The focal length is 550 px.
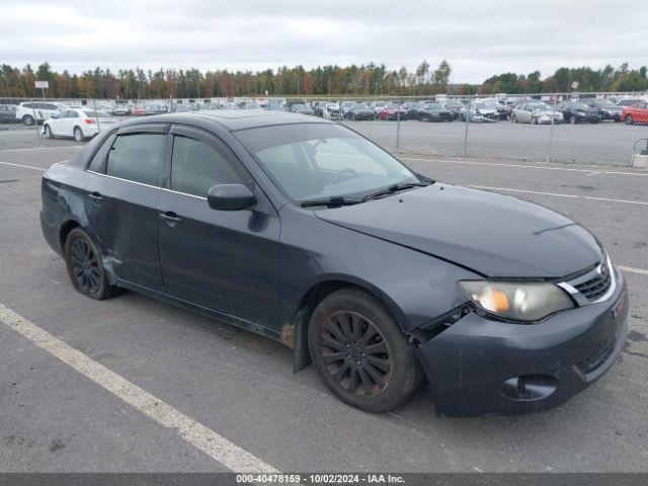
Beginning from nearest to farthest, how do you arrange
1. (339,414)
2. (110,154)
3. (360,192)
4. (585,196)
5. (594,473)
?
(594,473), (339,414), (360,192), (110,154), (585,196)

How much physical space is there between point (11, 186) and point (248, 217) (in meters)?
9.89

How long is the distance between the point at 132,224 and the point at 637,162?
12.6 metres

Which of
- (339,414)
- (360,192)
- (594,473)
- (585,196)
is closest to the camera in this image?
(594,473)

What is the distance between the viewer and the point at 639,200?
877 cm

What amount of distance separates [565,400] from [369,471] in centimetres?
101

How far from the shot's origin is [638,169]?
12.7 metres

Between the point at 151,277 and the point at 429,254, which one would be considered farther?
the point at 151,277

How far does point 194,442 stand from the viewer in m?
2.86

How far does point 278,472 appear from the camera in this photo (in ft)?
8.64

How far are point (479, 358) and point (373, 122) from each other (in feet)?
125

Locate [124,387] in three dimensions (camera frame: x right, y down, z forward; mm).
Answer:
(-1241, 896, 3412)

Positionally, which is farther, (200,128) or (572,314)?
(200,128)

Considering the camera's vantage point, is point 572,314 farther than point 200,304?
No

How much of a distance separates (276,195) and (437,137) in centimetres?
2264

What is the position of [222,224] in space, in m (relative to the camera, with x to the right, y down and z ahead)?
(-0.65, -0.12, 3.51)

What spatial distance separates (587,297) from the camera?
276 centimetres

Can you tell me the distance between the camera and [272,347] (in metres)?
3.90

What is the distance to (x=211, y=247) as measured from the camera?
11.7ft

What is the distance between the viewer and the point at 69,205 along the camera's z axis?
15.7 ft

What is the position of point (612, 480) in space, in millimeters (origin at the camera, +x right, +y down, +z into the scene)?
(1314, 1083, 2508)

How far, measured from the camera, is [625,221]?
24.1 feet

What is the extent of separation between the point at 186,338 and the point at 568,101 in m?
39.7
